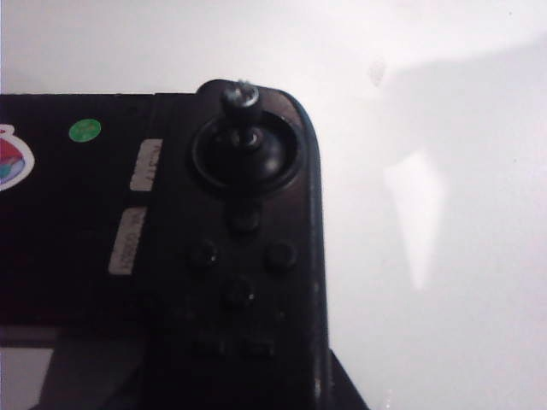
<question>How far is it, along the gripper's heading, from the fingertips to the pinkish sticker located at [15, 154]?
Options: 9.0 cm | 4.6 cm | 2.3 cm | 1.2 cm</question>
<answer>4.6 cm</answer>
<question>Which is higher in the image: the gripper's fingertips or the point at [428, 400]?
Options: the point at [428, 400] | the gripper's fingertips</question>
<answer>the gripper's fingertips</answer>
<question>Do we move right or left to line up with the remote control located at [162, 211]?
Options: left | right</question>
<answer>left</answer>
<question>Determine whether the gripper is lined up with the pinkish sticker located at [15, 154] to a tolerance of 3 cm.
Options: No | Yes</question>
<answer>No</answer>
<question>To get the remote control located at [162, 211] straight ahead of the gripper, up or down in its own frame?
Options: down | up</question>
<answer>up</answer>
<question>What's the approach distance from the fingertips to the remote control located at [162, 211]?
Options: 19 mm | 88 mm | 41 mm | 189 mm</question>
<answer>19 mm</answer>
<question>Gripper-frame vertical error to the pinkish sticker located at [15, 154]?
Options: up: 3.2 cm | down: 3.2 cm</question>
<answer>up: 3.2 cm</answer>
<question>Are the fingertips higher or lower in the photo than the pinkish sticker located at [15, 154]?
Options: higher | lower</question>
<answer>lower</answer>
